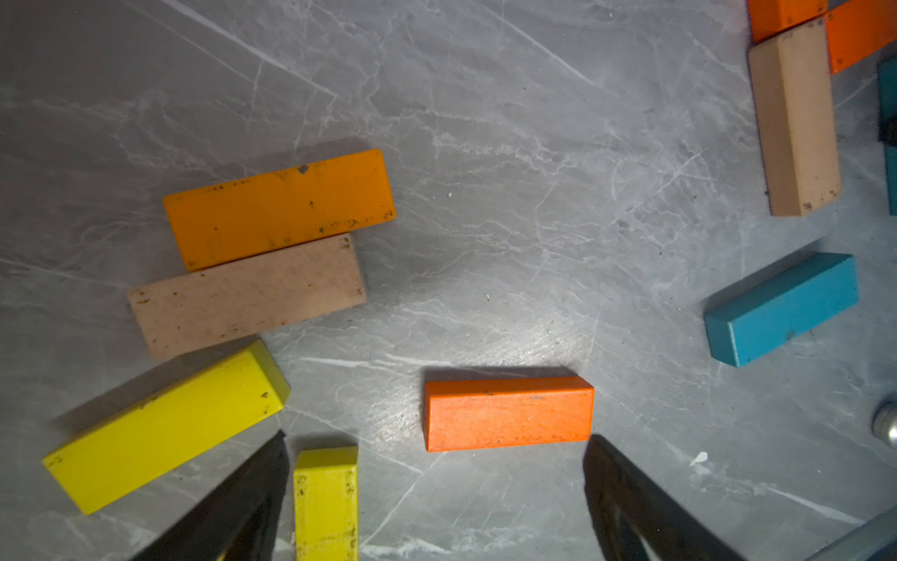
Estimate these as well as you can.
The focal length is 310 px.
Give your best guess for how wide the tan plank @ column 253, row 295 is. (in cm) 2.9 centimeters.
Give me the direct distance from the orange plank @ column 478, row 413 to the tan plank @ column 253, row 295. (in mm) 113 millimeters.
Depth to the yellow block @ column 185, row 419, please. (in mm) 131 millimeters.
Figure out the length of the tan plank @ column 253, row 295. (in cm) 8.8 centimeters.
